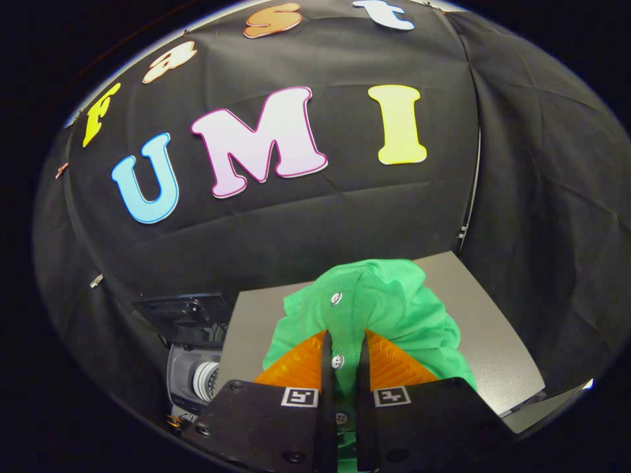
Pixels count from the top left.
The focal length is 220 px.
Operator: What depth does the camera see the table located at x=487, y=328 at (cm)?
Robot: Roughly 17 centimeters from the viewpoint.
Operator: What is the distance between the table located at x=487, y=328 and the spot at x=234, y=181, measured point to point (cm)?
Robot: roughly 68 centimeters
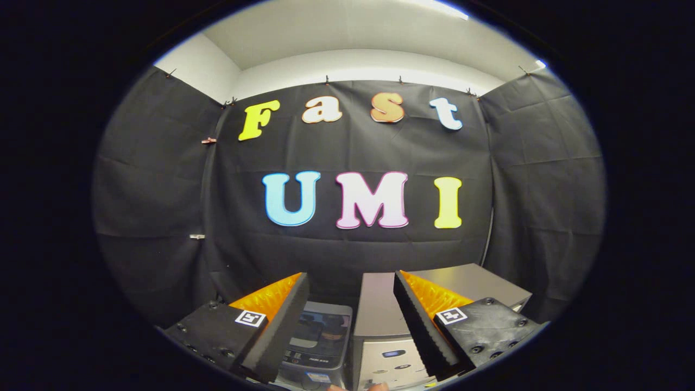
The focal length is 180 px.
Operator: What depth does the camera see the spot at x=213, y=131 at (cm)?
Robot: Roughly 93 centimeters from the viewpoint.
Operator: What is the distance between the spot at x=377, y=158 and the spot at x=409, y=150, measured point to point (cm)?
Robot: roughly 18 centimeters
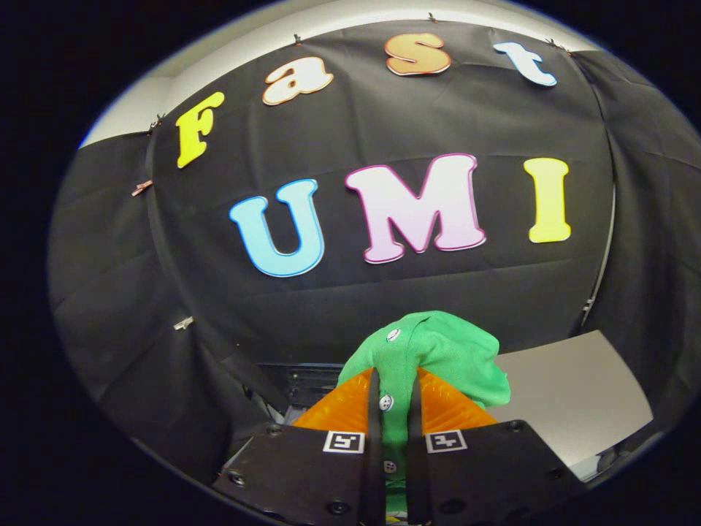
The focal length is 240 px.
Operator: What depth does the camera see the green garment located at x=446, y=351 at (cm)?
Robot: Roughly 13 centimeters from the viewpoint.
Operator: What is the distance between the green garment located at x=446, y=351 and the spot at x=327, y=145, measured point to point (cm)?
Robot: roughly 65 centimeters
